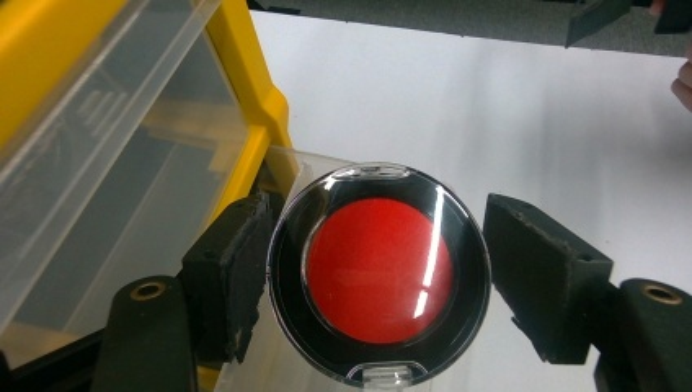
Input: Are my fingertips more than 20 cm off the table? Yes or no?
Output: No
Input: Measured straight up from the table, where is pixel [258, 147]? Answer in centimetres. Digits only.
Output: 11.9
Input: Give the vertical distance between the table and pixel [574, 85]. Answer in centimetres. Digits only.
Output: 0.0
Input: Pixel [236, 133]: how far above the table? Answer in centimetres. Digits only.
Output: 12.9
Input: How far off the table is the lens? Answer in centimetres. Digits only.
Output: 25.7
